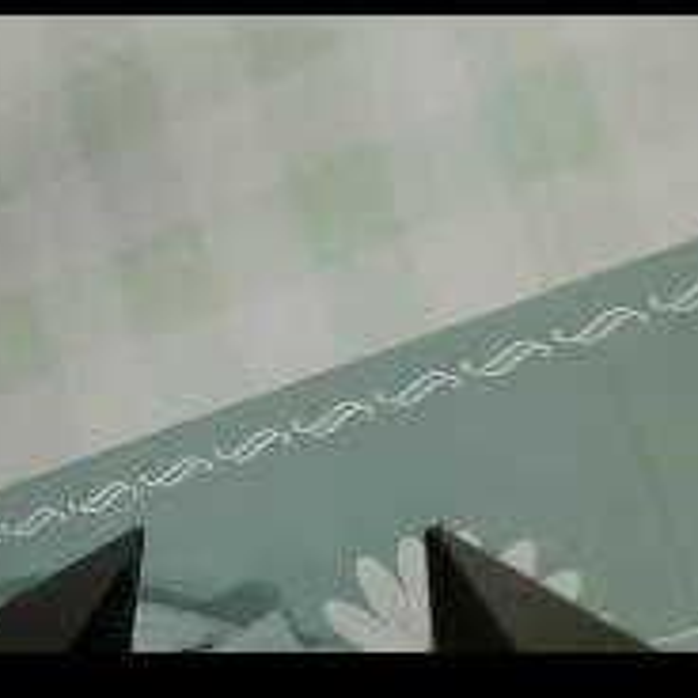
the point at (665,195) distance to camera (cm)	34
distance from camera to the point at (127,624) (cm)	17
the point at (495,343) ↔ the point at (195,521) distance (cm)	15
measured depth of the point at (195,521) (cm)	37
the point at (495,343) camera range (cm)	35
